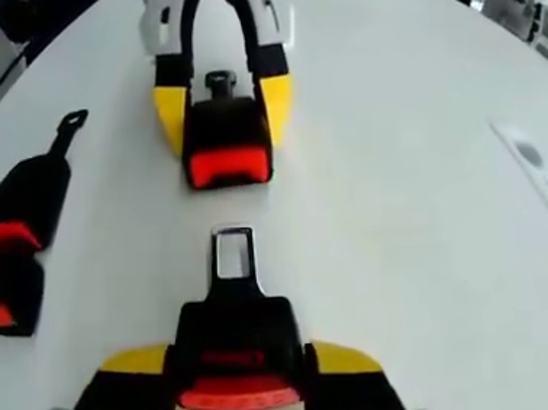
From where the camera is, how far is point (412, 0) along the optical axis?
61.2 centimetres

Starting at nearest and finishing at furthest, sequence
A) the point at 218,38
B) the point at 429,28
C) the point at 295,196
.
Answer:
the point at 295,196
the point at 218,38
the point at 429,28

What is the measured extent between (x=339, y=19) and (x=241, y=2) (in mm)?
320

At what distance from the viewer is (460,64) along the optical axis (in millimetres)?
345

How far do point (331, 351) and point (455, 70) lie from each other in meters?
0.397

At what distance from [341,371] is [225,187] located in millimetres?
129

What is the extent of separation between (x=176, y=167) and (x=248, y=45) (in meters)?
0.094

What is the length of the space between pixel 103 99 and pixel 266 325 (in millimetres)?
269

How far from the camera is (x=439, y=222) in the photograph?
17.4cm

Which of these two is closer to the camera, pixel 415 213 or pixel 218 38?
pixel 415 213

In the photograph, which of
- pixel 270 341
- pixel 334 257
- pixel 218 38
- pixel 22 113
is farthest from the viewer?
pixel 218 38

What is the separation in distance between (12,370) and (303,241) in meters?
0.181

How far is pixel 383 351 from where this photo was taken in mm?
127

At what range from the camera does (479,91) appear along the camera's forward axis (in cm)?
29.6

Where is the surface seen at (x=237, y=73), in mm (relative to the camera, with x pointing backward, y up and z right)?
(-278, 129, -33)

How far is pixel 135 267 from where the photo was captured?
0.488 ft

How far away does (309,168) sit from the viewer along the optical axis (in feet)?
0.649

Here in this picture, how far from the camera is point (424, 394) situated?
0.112 meters

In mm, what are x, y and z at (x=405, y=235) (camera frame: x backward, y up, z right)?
(-168, -17, 77)

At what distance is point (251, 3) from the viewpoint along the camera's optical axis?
6.39 inches

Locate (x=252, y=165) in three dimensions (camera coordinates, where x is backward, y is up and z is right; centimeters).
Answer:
(-17.1, 2.2, -1.2)

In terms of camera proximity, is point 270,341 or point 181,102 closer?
point 270,341

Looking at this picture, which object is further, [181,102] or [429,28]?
[429,28]
